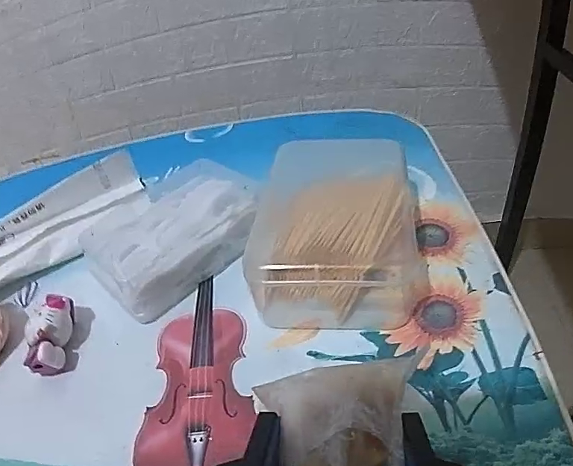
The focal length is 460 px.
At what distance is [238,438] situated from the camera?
136mm

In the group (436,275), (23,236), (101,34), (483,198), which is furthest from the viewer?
(483,198)

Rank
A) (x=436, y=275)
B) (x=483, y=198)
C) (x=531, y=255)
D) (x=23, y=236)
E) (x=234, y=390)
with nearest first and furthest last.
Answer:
(x=234, y=390)
(x=436, y=275)
(x=23, y=236)
(x=483, y=198)
(x=531, y=255)

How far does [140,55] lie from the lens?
68.2cm

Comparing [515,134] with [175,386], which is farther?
[515,134]

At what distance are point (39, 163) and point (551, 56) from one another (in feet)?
2.929

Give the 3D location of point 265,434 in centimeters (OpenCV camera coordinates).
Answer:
(-0.6, 4.8, 10.2)

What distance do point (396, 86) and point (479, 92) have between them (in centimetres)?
14.6

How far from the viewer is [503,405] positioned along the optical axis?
5.09 inches

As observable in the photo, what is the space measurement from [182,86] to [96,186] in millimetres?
540

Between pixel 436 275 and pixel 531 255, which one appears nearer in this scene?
pixel 436 275

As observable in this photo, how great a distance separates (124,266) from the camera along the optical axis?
0.185 meters

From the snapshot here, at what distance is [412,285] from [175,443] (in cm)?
10.0

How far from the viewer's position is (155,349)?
0.171 metres

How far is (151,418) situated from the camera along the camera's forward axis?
0.478ft

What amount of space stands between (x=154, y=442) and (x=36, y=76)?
0.764m

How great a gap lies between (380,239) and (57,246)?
16.4 cm

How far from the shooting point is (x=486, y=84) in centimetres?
69.9

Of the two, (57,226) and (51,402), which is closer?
(51,402)

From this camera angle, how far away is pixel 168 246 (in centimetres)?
19.1

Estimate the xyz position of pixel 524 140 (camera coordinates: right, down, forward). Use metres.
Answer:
(0.370, -0.159, 0.646)

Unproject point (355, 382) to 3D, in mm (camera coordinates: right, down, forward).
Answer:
(18, 40, 117)

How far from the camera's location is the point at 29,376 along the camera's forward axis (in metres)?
0.167
